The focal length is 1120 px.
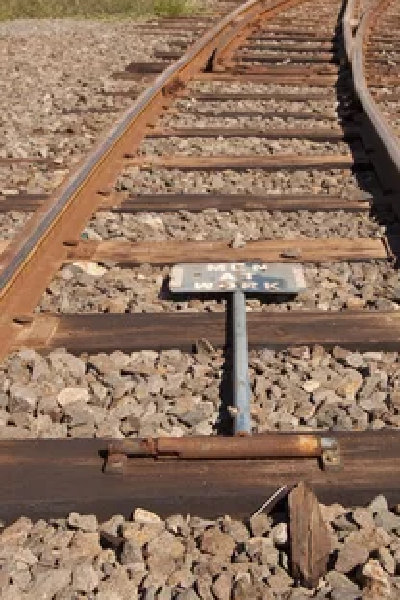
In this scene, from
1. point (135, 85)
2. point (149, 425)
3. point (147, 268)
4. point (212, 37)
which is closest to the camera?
point (149, 425)

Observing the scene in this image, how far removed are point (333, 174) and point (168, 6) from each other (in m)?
7.69

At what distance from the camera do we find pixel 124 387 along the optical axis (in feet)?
9.31

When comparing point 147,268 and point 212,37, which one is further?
point 212,37

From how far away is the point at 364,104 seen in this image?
6.07 meters

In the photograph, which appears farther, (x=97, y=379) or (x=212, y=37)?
(x=212, y=37)

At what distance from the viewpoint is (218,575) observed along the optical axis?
2074 millimetres

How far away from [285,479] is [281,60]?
6.64 meters

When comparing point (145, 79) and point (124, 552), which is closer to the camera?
point (124, 552)

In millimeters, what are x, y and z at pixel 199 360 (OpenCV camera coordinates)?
(-2, 163, 3013)

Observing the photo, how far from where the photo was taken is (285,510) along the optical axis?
7.39 feet

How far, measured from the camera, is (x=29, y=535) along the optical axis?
2231mm

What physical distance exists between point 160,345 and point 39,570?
1.04 meters

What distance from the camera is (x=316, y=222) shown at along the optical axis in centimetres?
432

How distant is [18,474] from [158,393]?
53 cm

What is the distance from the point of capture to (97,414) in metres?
2.71

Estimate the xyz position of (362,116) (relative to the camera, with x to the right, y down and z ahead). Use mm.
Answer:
(874, -988, 5945)

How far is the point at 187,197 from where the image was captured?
462 centimetres

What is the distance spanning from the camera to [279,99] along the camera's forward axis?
6.91 m

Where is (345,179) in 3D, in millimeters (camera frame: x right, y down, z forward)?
(652, -540, 4975)

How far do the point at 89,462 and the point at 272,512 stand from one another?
1.39ft

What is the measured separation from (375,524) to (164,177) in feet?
9.96

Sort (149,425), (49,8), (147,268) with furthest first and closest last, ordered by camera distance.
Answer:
1. (49,8)
2. (147,268)
3. (149,425)
